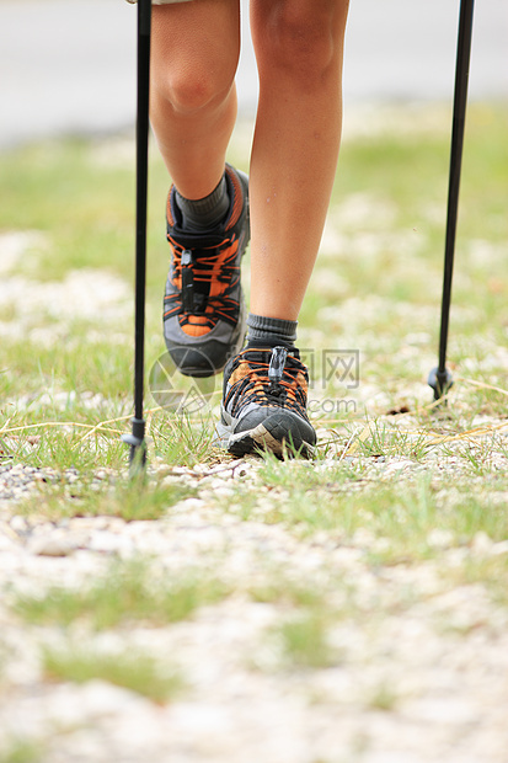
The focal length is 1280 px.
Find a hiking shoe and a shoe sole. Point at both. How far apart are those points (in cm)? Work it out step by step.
Hiking shoe: pixel (206, 286), depth ≈ 154.1 cm
Shoe sole: pixel (263, 439), depth ≈ 134.4 cm
Gap in the image plane ≈ 18.9 cm
Depth gap = 154.1 - 134.4 = 19.7 cm
Straight-line distance = √(gap in the image plane² + depth gap²) = √(18.9² + 19.7²) = 27.3 cm
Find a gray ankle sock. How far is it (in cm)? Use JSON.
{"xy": [204, 208], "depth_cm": 153.2}
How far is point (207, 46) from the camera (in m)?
1.369
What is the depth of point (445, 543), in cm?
116.5
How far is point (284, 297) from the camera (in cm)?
140.7
